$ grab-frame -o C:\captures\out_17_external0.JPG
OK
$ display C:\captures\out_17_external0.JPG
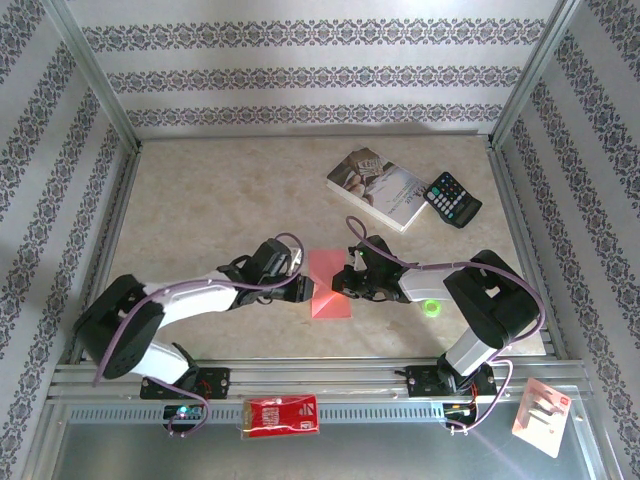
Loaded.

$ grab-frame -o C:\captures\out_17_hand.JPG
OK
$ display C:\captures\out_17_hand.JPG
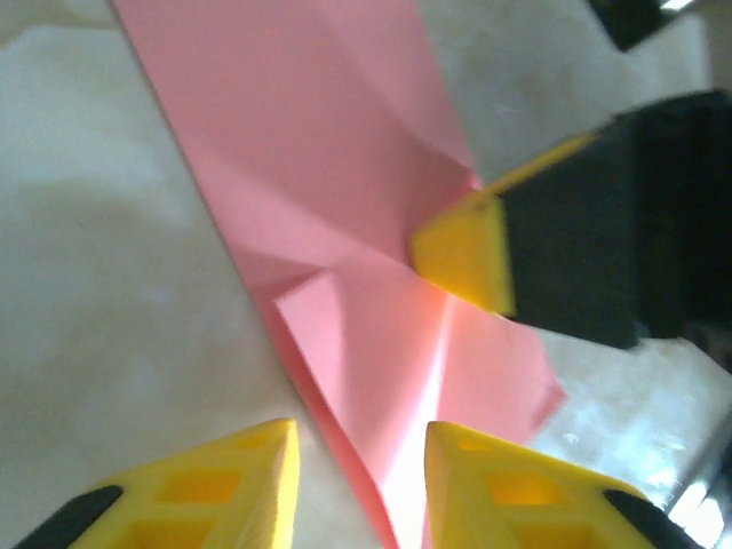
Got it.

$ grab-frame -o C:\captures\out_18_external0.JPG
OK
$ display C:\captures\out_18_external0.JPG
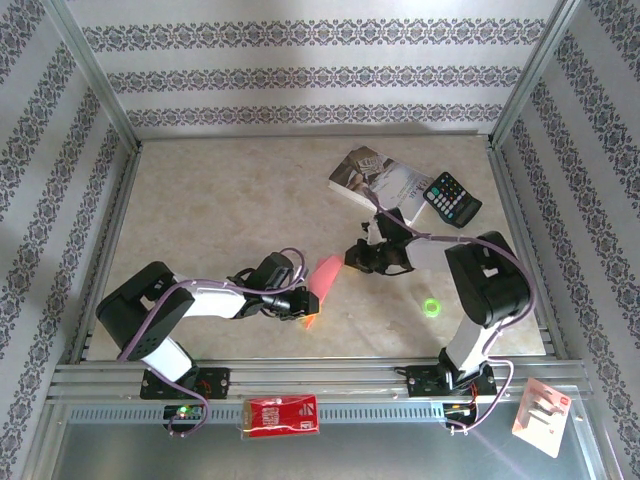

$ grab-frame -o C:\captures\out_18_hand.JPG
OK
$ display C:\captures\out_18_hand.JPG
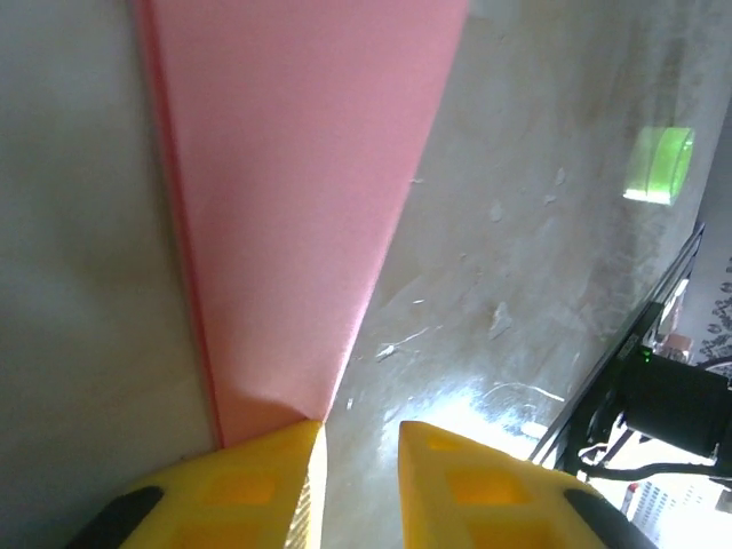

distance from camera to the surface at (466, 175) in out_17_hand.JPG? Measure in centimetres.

16.9 cm

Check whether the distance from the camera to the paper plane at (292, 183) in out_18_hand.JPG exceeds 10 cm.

nope

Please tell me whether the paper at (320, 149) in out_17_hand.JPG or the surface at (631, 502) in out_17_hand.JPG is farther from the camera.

the paper at (320, 149) in out_17_hand.JPG

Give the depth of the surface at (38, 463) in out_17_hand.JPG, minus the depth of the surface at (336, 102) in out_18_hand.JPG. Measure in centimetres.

2.3 cm

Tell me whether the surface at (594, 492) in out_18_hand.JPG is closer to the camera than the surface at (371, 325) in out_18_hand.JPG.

yep

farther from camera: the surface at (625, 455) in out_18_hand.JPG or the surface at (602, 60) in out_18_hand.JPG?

the surface at (625, 455) in out_18_hand.JPG

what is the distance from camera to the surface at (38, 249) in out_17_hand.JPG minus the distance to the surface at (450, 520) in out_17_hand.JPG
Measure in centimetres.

3.1 cm

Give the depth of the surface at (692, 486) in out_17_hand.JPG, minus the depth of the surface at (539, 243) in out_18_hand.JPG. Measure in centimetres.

8.4 cm

